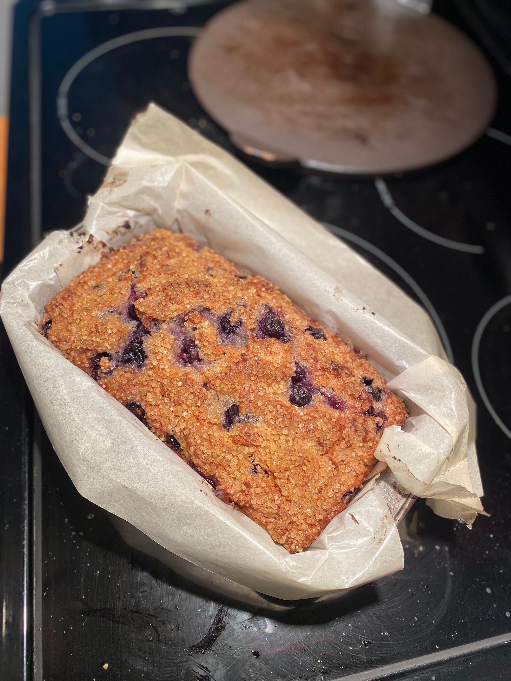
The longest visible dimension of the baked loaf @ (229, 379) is 200 millimetres.
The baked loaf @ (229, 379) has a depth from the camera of 453 millimetres.
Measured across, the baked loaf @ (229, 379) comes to 108 millimetres.
